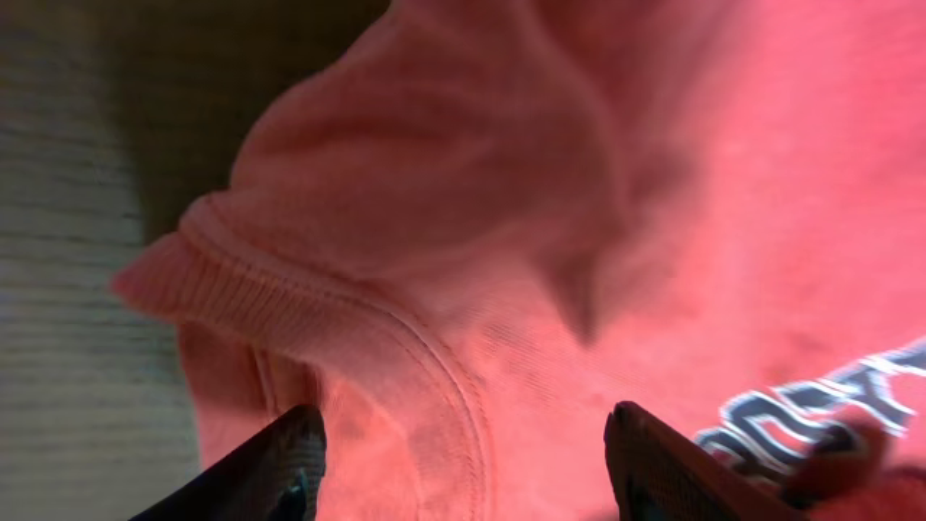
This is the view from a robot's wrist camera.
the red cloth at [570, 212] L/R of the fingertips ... right
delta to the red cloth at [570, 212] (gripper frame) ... right by 2.2 cm, up by 3.9 cm, forward by 2.0 cm
